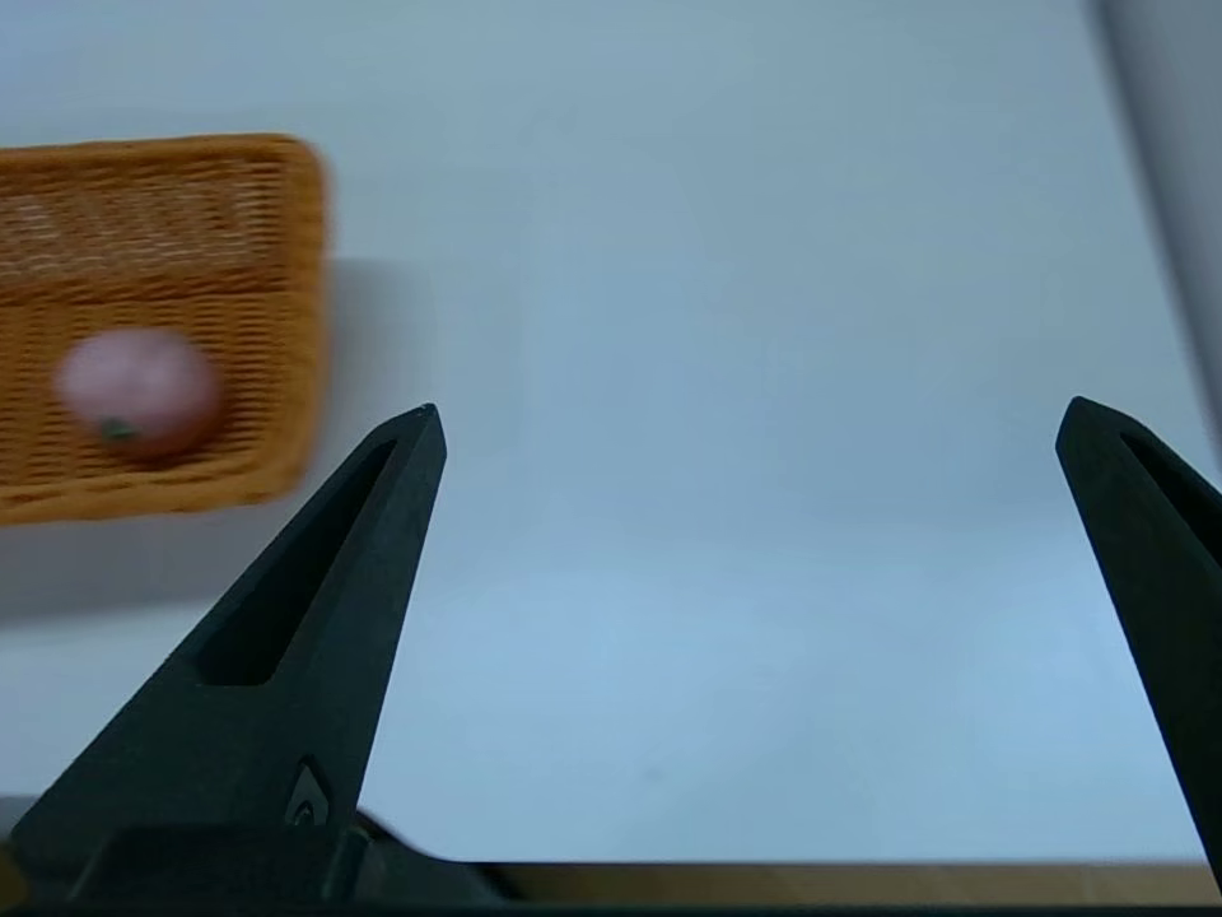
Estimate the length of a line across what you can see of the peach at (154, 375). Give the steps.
Real size ≈ 6.2 cm
Edge pixels: (102, 442), (186, 337)
Size in the image = √((186 - 102)² + (442 - 337)²) = 134 px
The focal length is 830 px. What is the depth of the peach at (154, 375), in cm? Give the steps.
Distance from the camera = focal length · real size / size in the image = 830 · 6.2 / 134 = 38.4 cm
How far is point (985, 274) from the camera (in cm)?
51.5
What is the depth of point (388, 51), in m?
0.534
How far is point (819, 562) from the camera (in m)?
0.439
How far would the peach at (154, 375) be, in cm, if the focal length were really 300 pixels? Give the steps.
Distance from the camera = focal length · real size / size in the image = 300 · 6.2 / 134 = 13.9 cm
